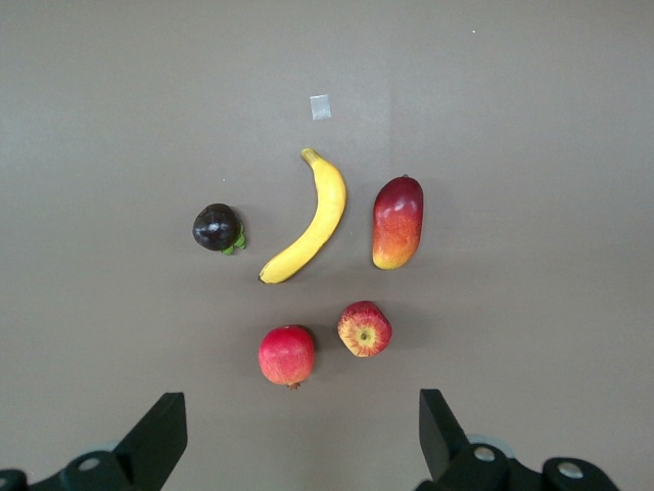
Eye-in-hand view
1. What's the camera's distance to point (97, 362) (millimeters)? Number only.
599
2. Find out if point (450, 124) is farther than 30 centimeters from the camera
Yes.
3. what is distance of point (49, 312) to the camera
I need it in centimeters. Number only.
58.8
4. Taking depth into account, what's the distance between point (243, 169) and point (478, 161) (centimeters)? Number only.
31.5
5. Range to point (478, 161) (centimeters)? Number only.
52.3
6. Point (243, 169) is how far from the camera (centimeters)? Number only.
53.8
